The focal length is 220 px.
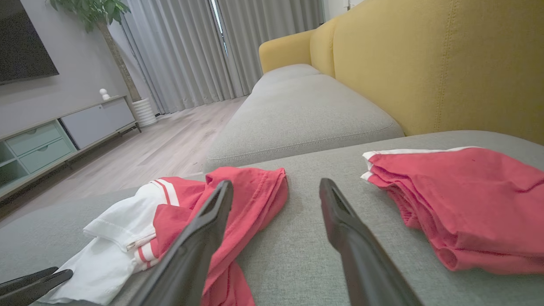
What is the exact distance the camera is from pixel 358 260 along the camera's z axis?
6.5 centimetres

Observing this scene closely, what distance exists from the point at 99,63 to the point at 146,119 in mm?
861

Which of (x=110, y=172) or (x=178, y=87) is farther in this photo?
(x=178, y=87)

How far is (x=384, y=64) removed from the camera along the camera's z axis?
67.0 cm

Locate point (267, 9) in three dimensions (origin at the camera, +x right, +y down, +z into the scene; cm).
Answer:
(-6.0, -204.6, 319.5)

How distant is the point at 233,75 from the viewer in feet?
11.73

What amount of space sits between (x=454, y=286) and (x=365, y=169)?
0.582 ft

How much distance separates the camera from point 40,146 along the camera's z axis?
5.522ft

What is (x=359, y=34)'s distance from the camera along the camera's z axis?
881 millimetres

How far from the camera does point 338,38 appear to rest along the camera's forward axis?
1.27 m

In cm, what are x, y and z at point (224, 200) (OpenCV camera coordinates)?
(-2.1, 2.1, 9.4)

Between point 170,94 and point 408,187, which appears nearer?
point 408,187

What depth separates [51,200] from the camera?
4.845ft

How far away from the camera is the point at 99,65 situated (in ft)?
9.23

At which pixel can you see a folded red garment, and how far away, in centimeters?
[466, 200], 16.8 centimeters

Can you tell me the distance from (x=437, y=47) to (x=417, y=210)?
1.417 feet

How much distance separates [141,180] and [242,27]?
9.182 ft

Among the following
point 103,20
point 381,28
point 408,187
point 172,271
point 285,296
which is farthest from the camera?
point 103,20
